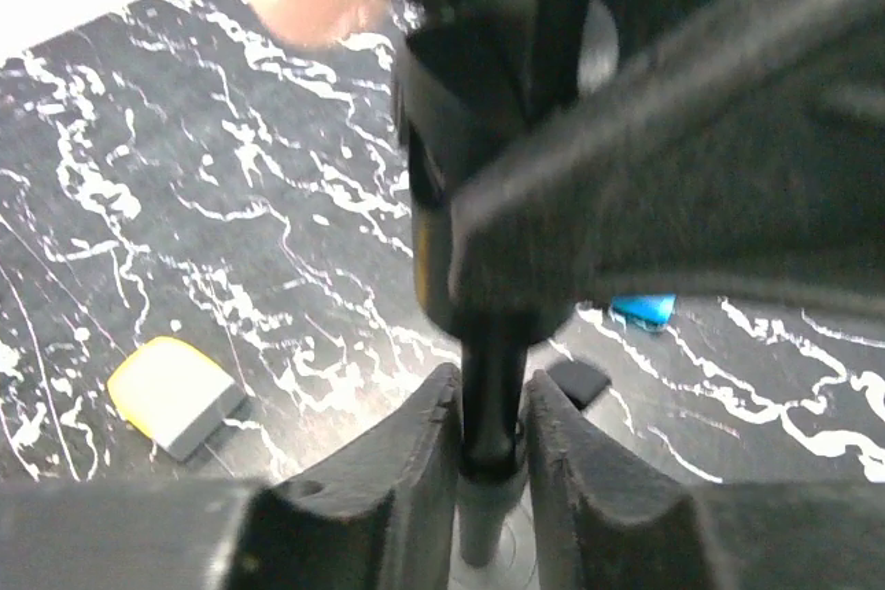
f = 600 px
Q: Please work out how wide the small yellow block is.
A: 0.055 m
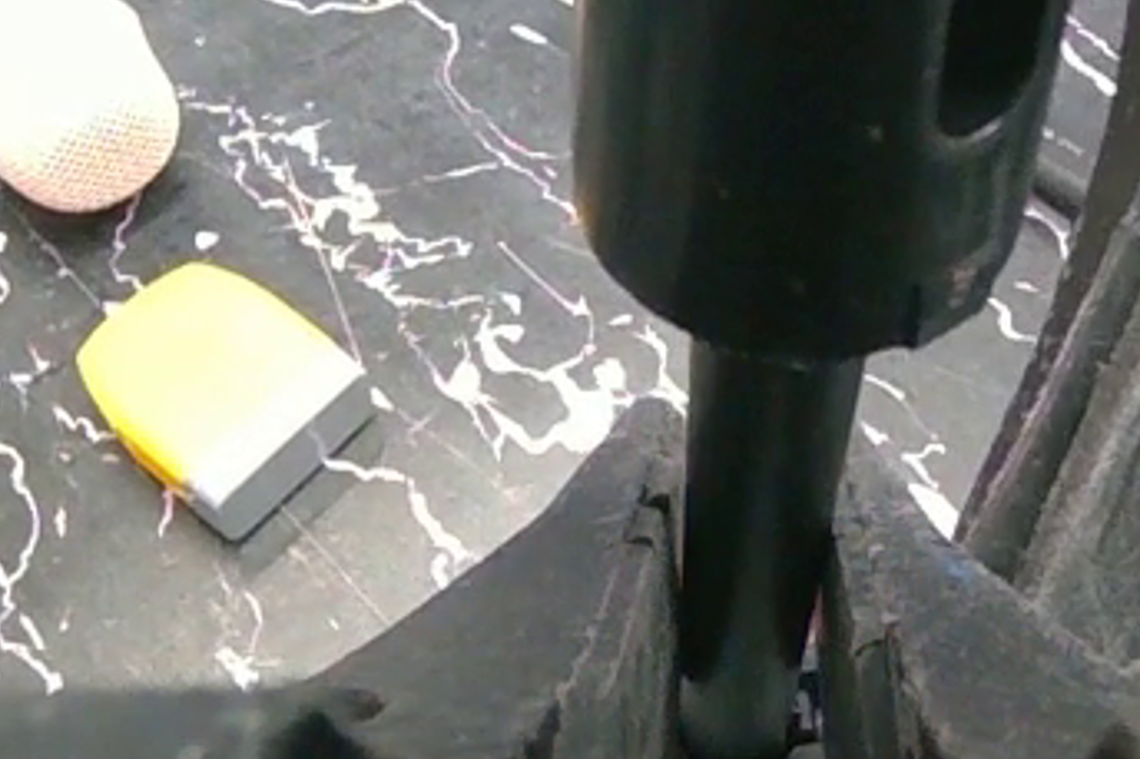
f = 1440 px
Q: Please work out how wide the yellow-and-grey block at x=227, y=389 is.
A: 0.061 m
